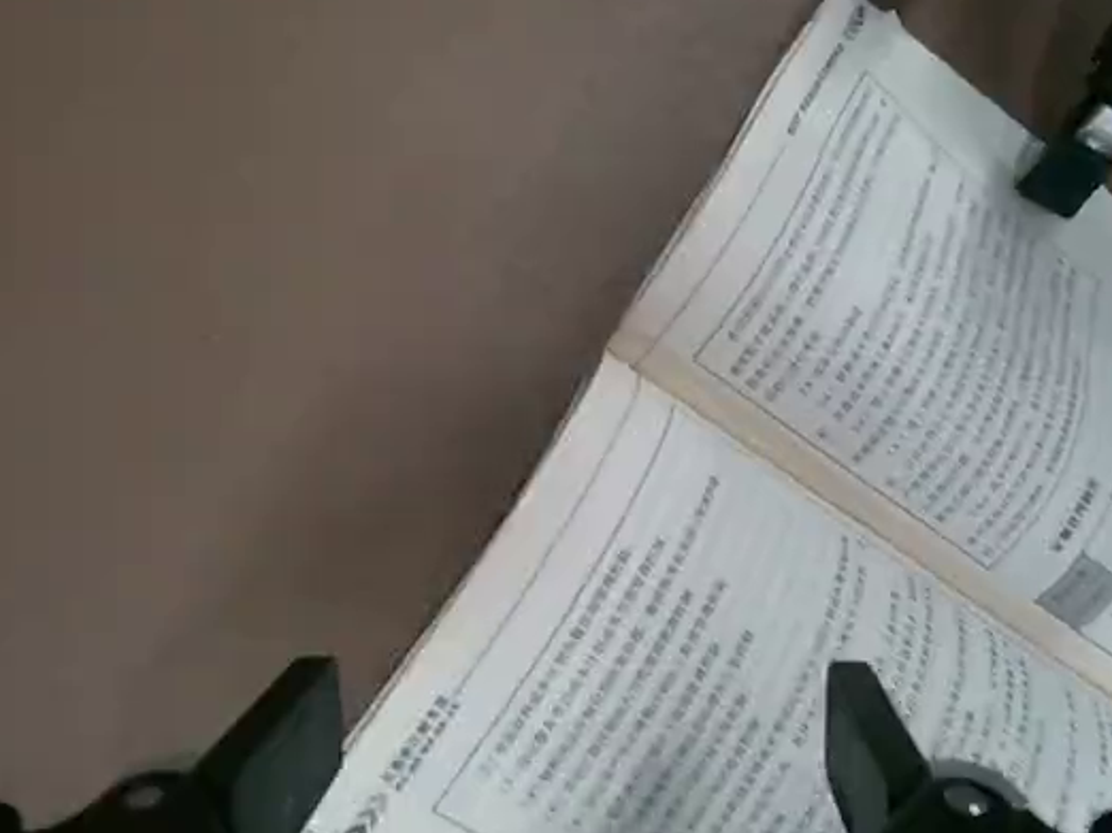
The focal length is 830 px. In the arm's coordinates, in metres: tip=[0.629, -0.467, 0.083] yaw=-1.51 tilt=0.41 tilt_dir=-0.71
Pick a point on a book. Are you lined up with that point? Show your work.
Book: pixel (923, 427)
Where the gripper would land: (546, 646)
Gap right in the picture ≈ 0.118 m
Gap up in the picture ≈ 0.060 m
Picture right, in the arm's axes = (cos(yaw), sin(yaw)) = (cos(-1.51), sin(-1.51)) = (0.061, -0.998)
Picture up, in the arm's axes = (-sin(yaw), cos(yaw)) = (0.998, 0.061)
Move = gap right · picture right + gap up · picture up = 0.118 · (0.061, -0.998) + 0.060 · (0.998, 0.061) = (0.067, -0.114) m
New position = tip + move = (0.629, -0.467) + (0.067, -0.114) = (0.696, -0.581) m
Length of the move = √(0.067² + (-0.114)²) = 0.132 m
Lined up (within 0.02 m)? 0.132 ≥ 0.02, so no
